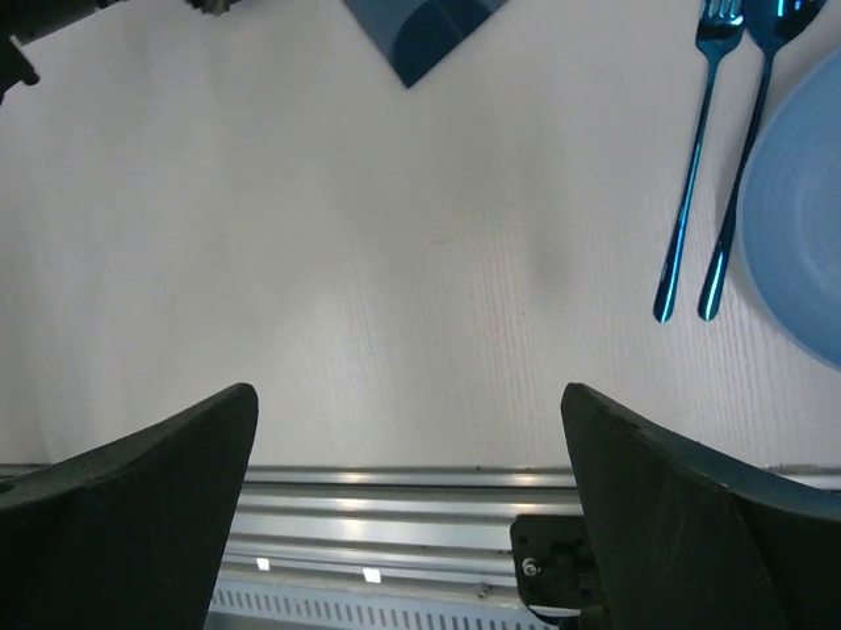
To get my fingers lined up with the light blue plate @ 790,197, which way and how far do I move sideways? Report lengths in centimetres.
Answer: 21.6cm right.
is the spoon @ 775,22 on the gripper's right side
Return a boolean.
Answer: True
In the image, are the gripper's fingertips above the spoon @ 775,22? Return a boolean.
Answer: False.
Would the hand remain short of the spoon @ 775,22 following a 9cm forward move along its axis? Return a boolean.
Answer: True
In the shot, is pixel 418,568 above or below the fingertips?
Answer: Below.
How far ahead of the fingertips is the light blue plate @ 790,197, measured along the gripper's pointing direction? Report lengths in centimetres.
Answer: About 15.9cm.
